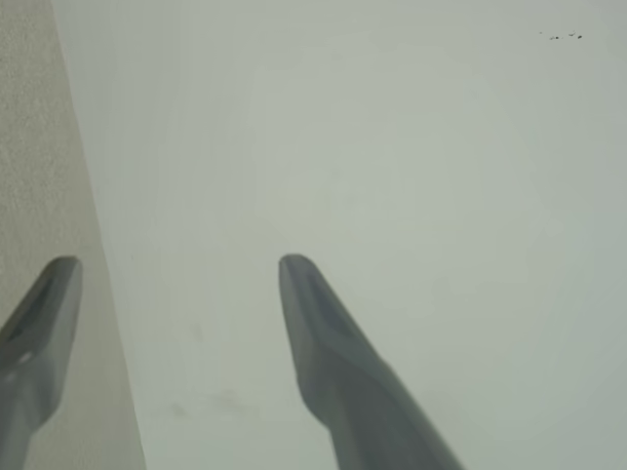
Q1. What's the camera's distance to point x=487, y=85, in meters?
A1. 0.650

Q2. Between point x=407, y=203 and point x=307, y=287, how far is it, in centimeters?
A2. 64.4

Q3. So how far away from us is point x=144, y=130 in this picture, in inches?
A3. 24.0

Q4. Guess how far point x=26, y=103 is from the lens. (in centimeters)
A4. 26.3

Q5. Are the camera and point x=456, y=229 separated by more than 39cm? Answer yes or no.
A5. yes

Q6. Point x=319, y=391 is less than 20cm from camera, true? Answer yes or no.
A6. yes

